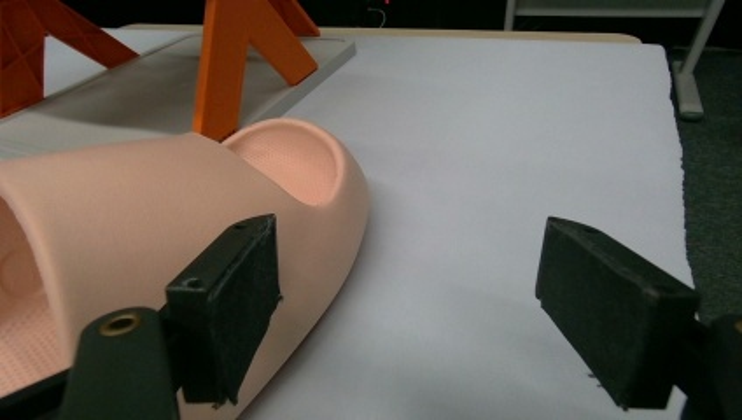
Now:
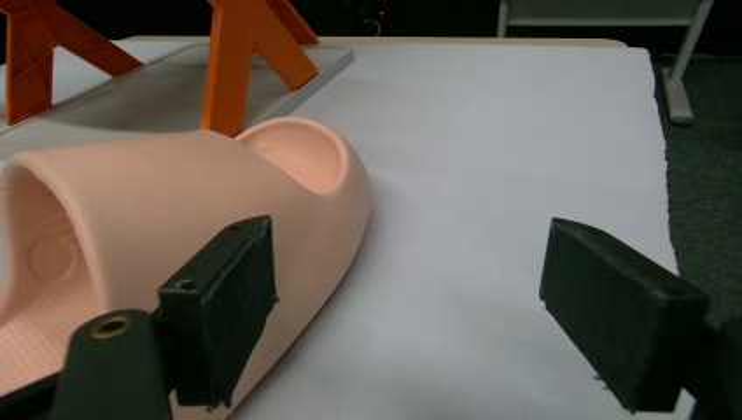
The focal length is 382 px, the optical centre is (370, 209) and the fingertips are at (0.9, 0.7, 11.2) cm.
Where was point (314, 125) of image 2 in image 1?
[308, 127]
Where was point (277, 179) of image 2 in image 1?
[266, 189]
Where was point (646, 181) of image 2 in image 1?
[658, 180]
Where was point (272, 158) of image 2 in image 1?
[262, 164]
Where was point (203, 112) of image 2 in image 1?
[196, 110]
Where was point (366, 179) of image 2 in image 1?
[364, 184]
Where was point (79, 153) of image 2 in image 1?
[49, 166]
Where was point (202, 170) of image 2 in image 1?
[184, 184]
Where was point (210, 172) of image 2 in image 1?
[193, 185]
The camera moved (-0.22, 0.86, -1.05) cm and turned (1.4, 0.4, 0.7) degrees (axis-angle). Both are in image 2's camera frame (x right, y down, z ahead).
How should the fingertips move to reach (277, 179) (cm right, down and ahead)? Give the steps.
In image 1: (266, 189)
Lens distortion: small
With the camera's turn undone = (266, 189) rotated by (-1.4, -0.4, -0.7) degrees = (263, 200)
Shift in y = 200 − 179 = 21 px
Pixels from centre = 200 − 209 = -9 px
Depth = (focal length × move down − pixels from centre × move ahead) ÷ shift = (382 × 0.86 − (-9) × (-1.05)) ÷ 21 = (328.52 − 9.45) ÷ 21 = 319.07 ÷ 21 = 15.2 cm
Right of the camera = (x − centre x) × depth ÷ focal length = (277 − 370) × 15.2 ÷ 382 = -3.7 cm
Down from the camera = (y − centre y) × depth ÷ focal length = (179 − 209) × 15.2 ÷ 382 = -1.2 cm
From the fingertips = (right, down, depth) − fingertips = (-3.7, -1.2, 15.2) − (0.9, 0.7, 11.2) = (-4.6, -1.9, 4.0) cm
If I closed now, would that point be between the fingertips? no
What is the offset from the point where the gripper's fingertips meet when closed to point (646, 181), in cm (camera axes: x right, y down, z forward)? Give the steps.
In image 1: (658, 180)
Lens distortion: small
With the camera's turn undone = (658, 180) rotated by (-1.4, -0.4, -0.7) degrees = (653, 186)
Shift in x = 653 − 646 = 7 px, too small to triangulate
Estimated depth ≈ 20.0 cm
Right of the camera ≈ 14.6 cm
Down from the camera ≈ -1.5 cm
From the fingertips = (right, down, depth) − fingertips = (14.6, -1.5, 20.0) − (0.9, 0.7, 11.2) = (13.7, -2.2, 8.8) cm
If I closed now, would that point be between the fingertips? no
